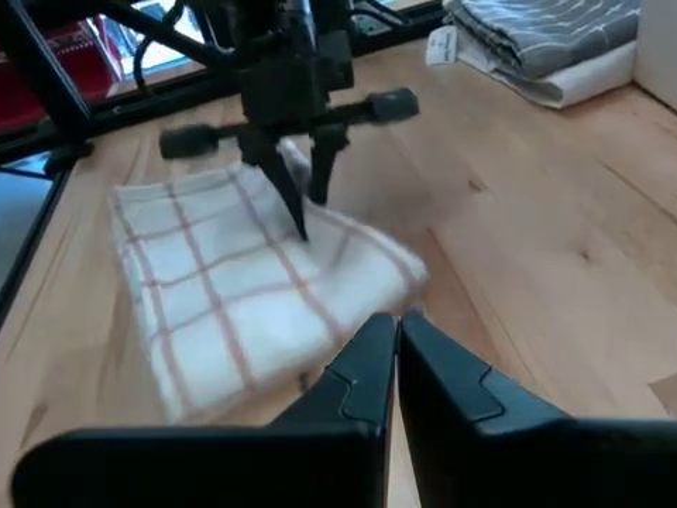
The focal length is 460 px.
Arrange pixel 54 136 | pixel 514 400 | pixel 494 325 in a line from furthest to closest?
pixel 54 136, pixel 494 325, pixel 514 400

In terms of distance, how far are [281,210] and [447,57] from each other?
0.306 metres

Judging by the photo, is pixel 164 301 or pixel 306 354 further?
pixel 164 301

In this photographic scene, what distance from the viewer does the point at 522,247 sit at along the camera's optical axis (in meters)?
0.308

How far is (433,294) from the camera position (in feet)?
0.972

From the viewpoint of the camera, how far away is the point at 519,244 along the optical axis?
310 millimetres

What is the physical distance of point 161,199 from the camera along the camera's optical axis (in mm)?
446

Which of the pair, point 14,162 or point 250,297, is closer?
point 250,297

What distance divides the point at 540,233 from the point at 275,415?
0.697 ft

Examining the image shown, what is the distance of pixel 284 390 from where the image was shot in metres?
0.271

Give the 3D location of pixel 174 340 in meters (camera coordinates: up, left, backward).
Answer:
(-0.058, 0.109, -0.307)

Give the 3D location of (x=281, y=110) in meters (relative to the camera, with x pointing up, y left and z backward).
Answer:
(0.091, 0.036, -0.292)

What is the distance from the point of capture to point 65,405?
0.981ft

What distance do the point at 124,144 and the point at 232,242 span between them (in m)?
0.294

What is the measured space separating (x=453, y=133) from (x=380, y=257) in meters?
0.184

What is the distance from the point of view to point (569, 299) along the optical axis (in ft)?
0.886

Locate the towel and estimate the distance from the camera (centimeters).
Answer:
(243, 298), 32.3 centimeters

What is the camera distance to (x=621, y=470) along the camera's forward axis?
0.034 metres
